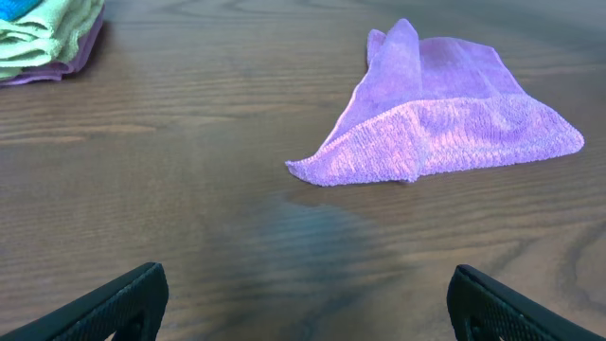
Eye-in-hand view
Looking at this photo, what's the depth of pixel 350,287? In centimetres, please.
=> 21.1
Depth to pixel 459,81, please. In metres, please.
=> 0.337
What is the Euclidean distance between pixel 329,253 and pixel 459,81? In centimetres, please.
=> 24.7
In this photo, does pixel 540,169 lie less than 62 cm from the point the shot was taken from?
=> yep
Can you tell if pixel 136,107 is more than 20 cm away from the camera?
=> yep
